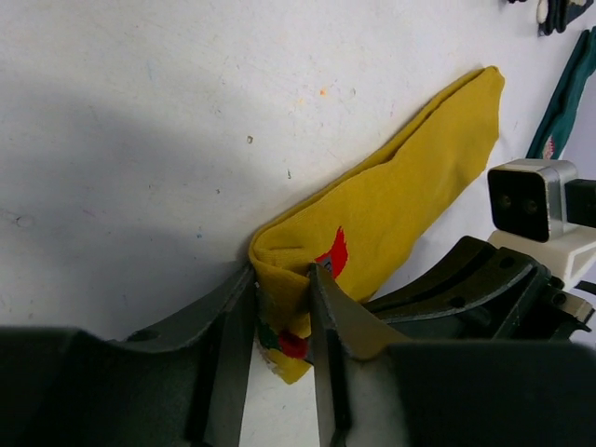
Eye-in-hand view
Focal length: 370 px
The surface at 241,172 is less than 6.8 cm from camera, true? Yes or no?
No
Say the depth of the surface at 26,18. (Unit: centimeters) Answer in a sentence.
The range from the camera to the surface at 26,18 is 8.3 cm.
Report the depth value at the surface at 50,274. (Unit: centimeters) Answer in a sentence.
Along the camera's viewing axis, the surface at 50,274 is 10.0 cm out.
